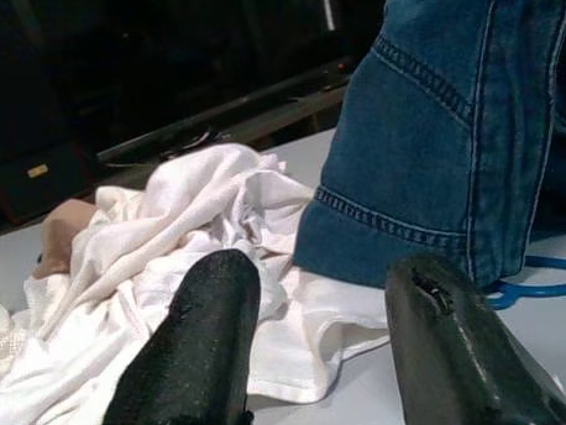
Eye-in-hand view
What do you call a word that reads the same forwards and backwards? A word that reads the same in both directions is called a palindrome.
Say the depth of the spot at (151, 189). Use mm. 433 mm
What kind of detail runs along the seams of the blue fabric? Lines of raised, puckered stitching run along the seams.
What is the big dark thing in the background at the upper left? A dark screen, likely a TV
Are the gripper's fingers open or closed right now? Open
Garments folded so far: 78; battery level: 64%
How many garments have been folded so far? 78 garments
